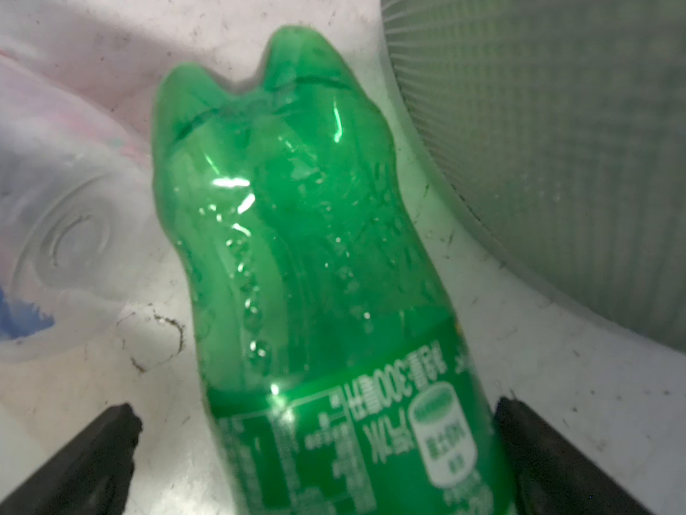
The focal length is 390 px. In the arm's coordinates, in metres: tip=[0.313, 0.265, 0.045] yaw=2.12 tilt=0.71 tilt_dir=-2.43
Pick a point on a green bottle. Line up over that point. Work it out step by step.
Green bottle: at (345, 401)
Spot straight below the gripper: (312, 425)
Error right in the picture ~ 0.010 m
Error up in the picture ~ 0.011 m
Picture right, in the arm's axes = (cos(yaw), sin(yaw)) = (cos(2.12), sin(2.12)) = (-0.522, 0.853)
Picture up, in the arm's axes = (-sin(yaw), cos(yaw)) = (-0.853, -0.522)
Move = error right * picture right + error up * picture up = 0.010 * (-0.522, 0.853) + 0.011 * (-0.853, -0.522) = (-0.015, 0.003) m
New position = tip + move = (0.313, 0.265) + (-0.015, 0.003) = (0.298, 0.268) m
Length of the move = sqrt((-0.015)**2 + 0.003**2) = 0.015 m
Lined up to begin with (within 0.02 m)? 0.015 < 0.02, so yes
